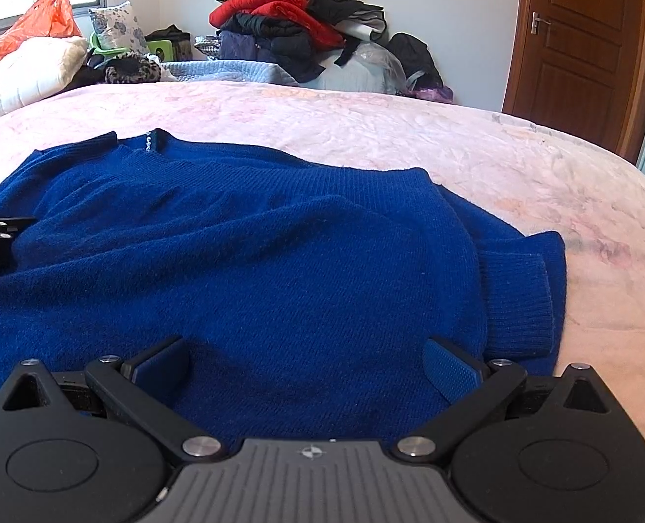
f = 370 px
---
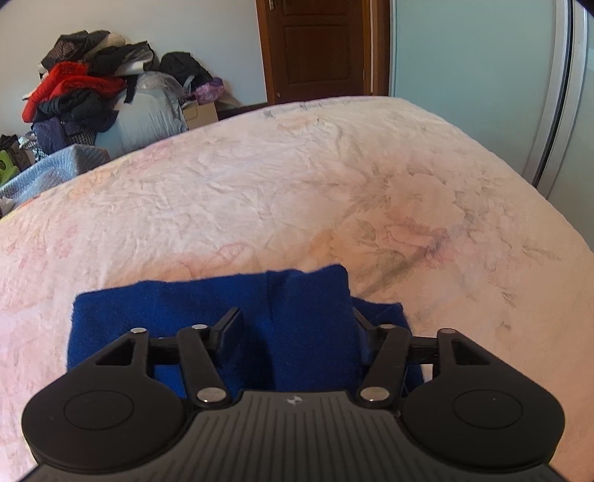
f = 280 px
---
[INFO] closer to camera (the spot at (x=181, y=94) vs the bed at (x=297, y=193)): the bed at (x=297, y=193)
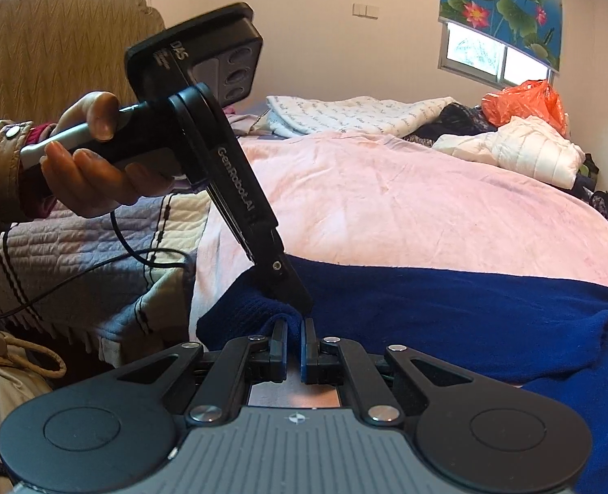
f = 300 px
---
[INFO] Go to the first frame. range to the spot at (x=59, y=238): 181 mm
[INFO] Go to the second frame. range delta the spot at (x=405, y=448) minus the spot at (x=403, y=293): -160 mm
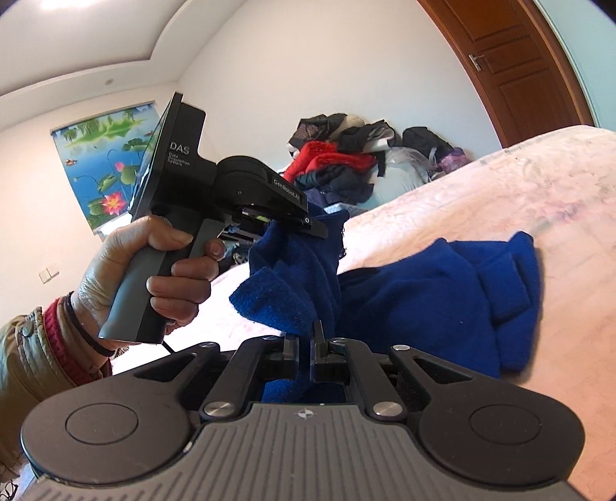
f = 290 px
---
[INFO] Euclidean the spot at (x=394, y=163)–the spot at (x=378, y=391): 1996 mm
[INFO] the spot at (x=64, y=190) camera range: 1764 mm
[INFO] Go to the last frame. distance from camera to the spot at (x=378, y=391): 63 mm
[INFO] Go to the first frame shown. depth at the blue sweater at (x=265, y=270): 174 mm
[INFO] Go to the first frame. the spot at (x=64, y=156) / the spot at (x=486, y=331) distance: 361 mm
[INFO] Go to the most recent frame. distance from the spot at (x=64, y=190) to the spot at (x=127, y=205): 662 mm
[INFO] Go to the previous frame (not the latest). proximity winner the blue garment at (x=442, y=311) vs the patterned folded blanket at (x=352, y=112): the blue garment
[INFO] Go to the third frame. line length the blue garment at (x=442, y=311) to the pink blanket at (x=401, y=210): 185 mm
